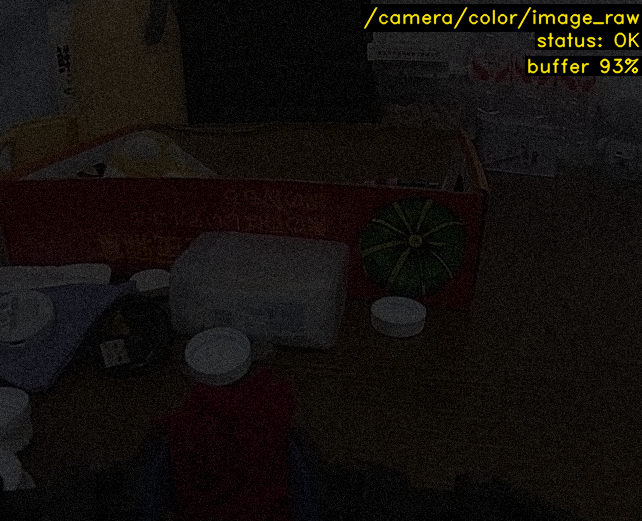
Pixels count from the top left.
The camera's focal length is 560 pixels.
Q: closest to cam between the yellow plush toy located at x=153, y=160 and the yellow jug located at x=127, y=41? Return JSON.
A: {"result": "yellow plush toy"}
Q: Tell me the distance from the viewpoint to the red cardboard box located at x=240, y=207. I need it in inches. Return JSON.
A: {"result_in": 12.3}
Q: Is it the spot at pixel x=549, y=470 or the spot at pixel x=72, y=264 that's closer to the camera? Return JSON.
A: {"result": "spot at pixel x=549, y=470"}
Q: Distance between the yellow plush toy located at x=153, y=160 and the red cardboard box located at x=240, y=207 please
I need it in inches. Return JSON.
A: {"result_in": 4.1}
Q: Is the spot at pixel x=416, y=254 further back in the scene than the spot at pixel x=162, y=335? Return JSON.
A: {"result": true}
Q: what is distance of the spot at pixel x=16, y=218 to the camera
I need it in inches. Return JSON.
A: {"result_in": 13.6}
